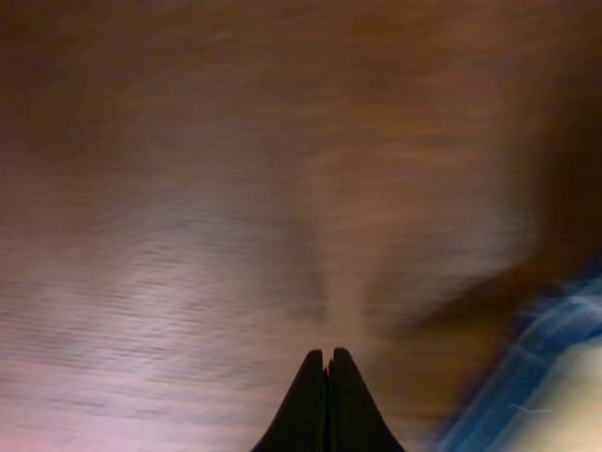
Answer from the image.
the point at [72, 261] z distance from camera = 4.6 inches.
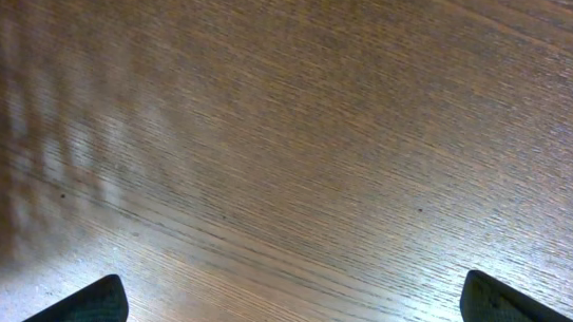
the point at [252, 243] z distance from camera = 7.7 inches.
